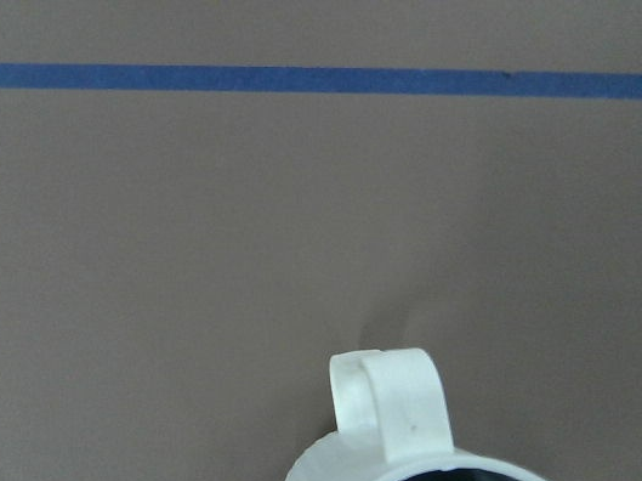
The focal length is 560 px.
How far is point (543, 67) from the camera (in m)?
0.222
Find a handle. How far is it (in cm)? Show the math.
Pixel: (387, 394)
Opposite edges: (381, 351), (399, 459)
Size in the image = √((399 − 381)² + (459 − 351)²) = 109 px
Real size ≈ 3.4 cm
Depth = focal length × real size / size in the image = 560 × 3.4 / 109 = 17.5 cm
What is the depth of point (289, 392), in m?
0.235
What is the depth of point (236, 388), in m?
0.236
